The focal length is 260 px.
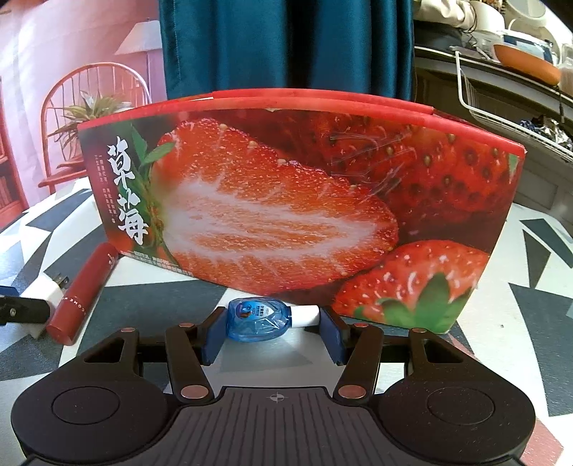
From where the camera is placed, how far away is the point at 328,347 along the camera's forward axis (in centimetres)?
11.3

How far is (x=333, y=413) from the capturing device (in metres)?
0.050

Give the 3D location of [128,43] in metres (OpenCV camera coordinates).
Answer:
(-0.485, -0.688, 0.589)

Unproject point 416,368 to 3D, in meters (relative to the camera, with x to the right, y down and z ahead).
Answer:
(0.039, 0.033, 0.062)

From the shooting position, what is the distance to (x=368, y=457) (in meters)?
0.036

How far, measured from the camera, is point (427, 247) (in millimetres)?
120

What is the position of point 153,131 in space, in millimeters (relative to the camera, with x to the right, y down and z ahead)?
(-72, -72, 138)

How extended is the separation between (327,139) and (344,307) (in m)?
0.102

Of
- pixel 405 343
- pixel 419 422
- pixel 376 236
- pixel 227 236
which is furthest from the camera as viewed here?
pixel 227 236

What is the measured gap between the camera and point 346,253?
0.460 feet

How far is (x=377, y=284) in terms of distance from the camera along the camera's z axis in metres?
0.144

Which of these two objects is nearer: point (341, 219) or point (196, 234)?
point (341, 219)

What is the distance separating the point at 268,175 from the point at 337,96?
223 mm

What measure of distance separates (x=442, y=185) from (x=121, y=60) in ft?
3.213

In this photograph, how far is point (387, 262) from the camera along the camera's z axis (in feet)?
0.439

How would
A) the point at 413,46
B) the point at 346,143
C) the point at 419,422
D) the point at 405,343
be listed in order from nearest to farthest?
the point at 419,422 < the point at 405,343 < the point at 346,143 < the point at 413,46

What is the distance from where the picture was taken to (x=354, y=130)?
0.104m

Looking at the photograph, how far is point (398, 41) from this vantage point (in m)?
0.336

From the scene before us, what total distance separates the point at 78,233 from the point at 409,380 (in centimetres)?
35.1

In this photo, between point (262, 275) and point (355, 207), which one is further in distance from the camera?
point (262, 275)

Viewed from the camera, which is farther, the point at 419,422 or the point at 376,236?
the point at 376,236

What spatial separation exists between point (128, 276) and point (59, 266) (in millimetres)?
101

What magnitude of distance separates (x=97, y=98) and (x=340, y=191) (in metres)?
0.927
